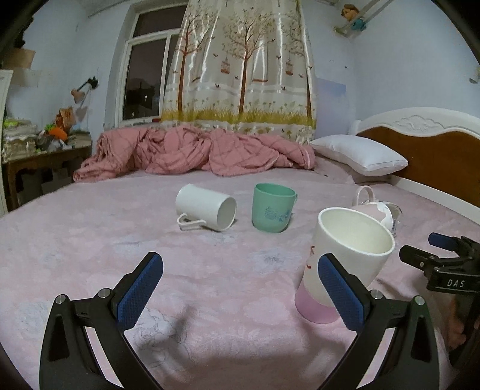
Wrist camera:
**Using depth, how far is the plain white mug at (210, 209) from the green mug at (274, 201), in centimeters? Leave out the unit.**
12.1

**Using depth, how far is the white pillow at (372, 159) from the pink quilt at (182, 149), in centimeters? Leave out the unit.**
101.4

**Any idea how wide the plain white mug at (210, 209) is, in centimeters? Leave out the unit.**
7.5

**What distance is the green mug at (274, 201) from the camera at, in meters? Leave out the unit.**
0.348

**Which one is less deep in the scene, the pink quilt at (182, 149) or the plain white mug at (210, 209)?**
plain white mug

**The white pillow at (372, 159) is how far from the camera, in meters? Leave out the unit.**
0.727

